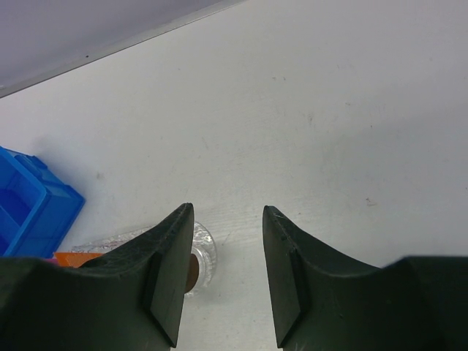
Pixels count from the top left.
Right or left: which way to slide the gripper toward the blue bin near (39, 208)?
Easy: left.
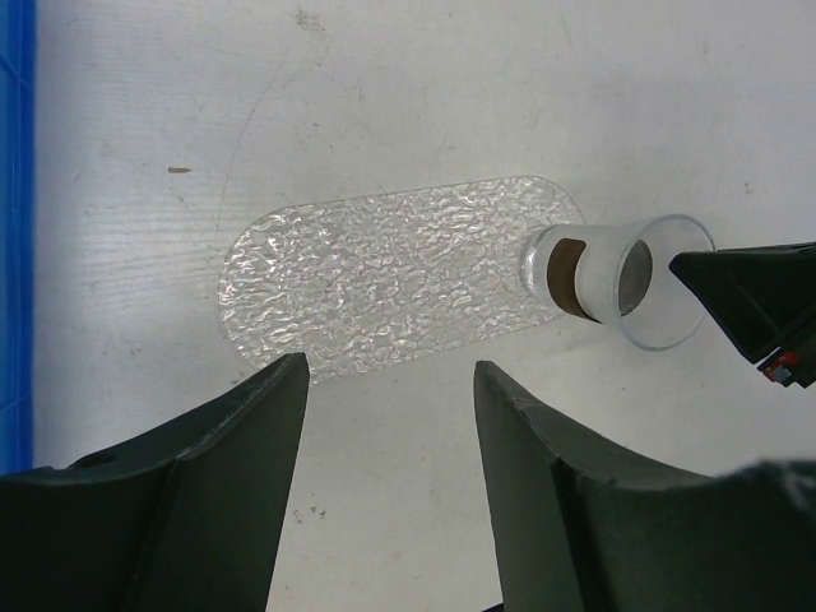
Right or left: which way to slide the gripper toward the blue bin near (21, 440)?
Easy: left.
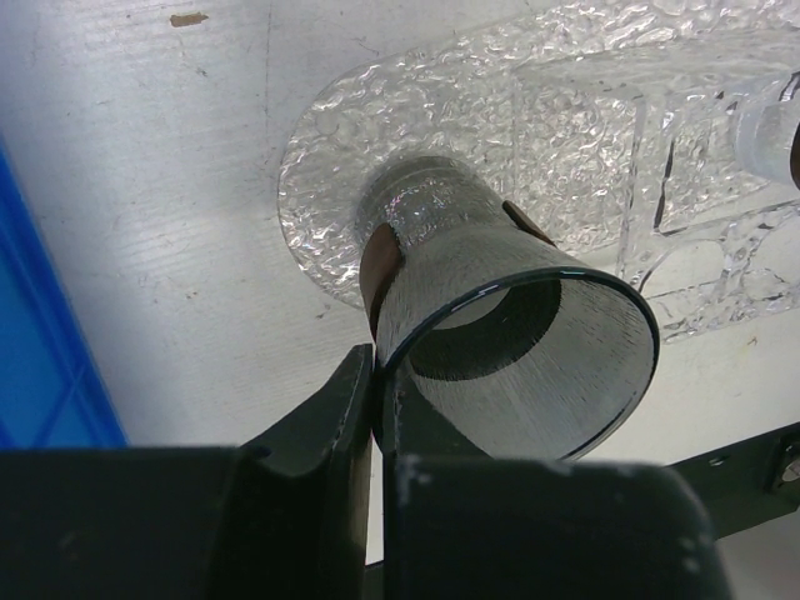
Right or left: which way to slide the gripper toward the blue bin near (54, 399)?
Easy: left.
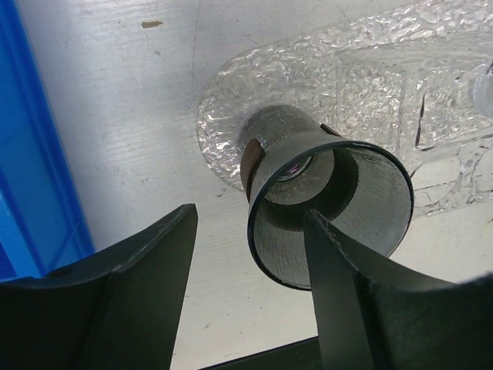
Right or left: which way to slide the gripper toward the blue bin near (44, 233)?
Easy: left.
